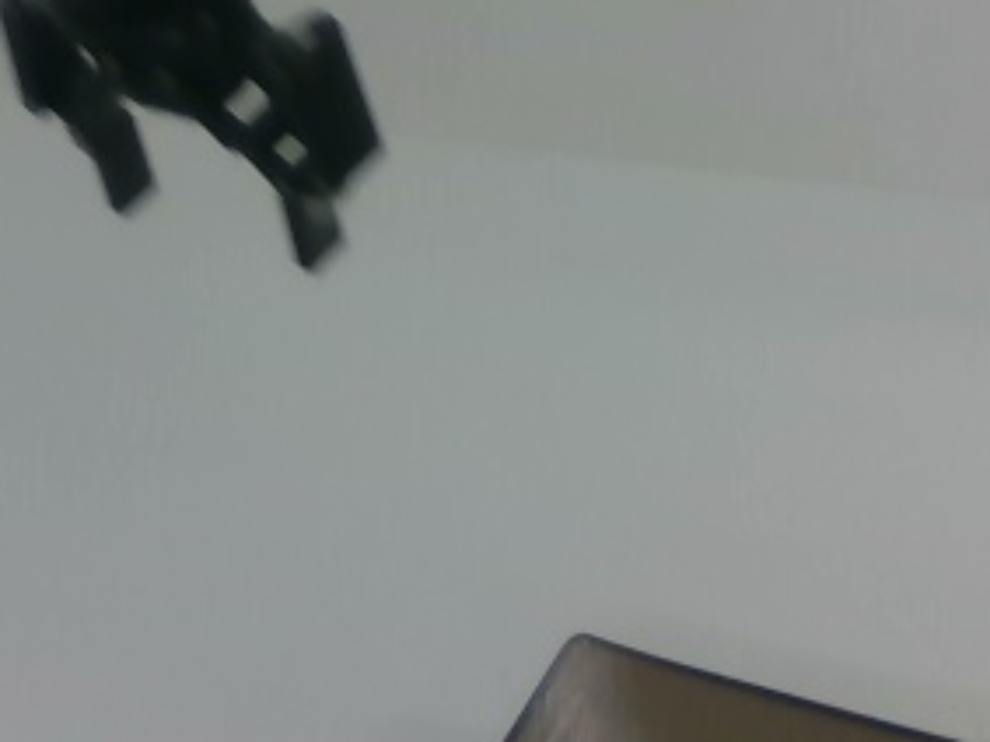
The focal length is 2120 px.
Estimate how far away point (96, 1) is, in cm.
68.9
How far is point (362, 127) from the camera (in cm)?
72.1
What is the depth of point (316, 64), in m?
0.70
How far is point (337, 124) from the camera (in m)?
0.71
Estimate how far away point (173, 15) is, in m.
0.69
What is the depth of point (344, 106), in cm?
71.1
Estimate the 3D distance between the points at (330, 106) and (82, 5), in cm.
8.9
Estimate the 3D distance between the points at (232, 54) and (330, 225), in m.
0.08
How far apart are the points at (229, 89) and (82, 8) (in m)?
0.06
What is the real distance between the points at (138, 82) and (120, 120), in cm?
5.4
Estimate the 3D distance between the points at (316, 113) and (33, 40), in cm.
12.8
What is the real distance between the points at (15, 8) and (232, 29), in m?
0.10
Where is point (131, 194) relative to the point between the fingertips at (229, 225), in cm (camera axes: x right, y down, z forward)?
-3.8, -1.2, 1.9
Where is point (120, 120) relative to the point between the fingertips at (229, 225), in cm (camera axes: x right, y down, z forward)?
-4.1, -4.0, 0.5
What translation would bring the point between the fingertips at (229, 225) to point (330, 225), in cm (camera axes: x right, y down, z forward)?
3.6, 0.0, -4.7
